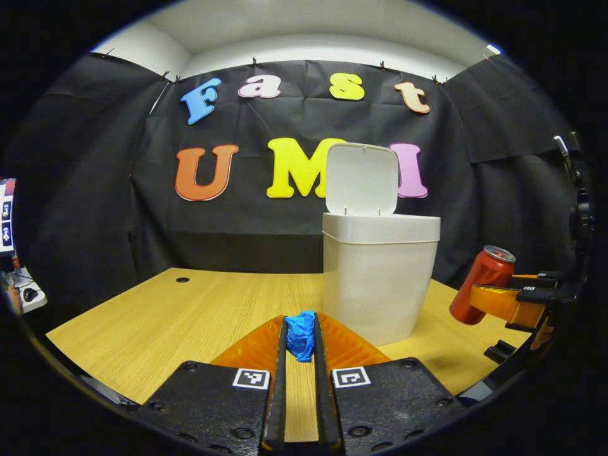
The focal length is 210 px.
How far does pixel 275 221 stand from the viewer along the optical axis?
0.798 metres

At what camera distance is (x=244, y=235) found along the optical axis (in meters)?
0.781

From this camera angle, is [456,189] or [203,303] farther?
[456,189]

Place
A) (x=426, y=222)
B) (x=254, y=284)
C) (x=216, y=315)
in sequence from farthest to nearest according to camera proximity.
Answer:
(x=254, y=284), (x=216, y=315), (x=426, y=222)

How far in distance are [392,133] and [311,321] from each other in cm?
99.9

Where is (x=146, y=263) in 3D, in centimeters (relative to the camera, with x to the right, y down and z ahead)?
(-72.7, 18.2, 71.4)

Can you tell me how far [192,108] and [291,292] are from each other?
105.5 cm

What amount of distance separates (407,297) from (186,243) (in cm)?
81.1

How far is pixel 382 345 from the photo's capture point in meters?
0.305

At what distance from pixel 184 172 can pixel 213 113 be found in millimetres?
366

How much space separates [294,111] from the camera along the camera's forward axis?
2.661ft

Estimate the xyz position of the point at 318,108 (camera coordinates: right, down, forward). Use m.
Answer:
(0.071, -0.656, 0.819)

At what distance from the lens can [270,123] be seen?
0.800 meters

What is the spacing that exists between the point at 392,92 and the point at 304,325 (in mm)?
1267

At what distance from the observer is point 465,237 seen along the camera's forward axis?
76.3 centimetres

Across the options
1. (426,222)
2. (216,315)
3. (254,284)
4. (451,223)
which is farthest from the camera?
(451,223)

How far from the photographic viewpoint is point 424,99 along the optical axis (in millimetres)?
778

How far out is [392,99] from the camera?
809 millimetres

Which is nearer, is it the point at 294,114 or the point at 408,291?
the point at 408,291

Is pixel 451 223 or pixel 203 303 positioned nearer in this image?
pixel 203 303

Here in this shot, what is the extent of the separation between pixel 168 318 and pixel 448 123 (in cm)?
150.0

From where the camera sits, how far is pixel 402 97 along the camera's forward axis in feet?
2.627

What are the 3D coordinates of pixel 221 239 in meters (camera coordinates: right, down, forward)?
(-0.331, 0.049, 0.768)
